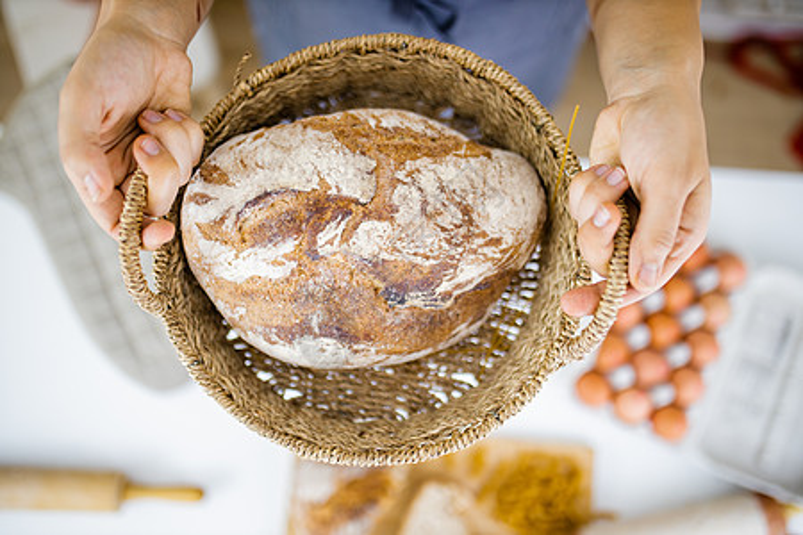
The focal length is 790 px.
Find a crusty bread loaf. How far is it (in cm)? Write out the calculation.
Location: (357, 234)
Endpoints: (186, 245), (543, 220)
Span in pixels = √((543 - 186)² + (245 - 220)²) = 358 px
Actual span ≈ 24.2 cm
Distance = focal length · actual span / span in pixels = 790 · 24.2 / 358 = 53.4 cm
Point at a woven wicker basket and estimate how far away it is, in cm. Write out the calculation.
Location: (422, 384)
Endpoints: (322, 459), (461, 49)
Span in pixels = √((461 - 322)² + (459 - 49)²) = 433 px
Actual span ≈ 30.9 cm
Distance = focal length · actual span / span in pixels = 790 · 30.9 / 433 = 56.4 cm
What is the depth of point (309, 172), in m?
0.53
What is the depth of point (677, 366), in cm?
71.2
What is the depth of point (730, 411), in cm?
70.5
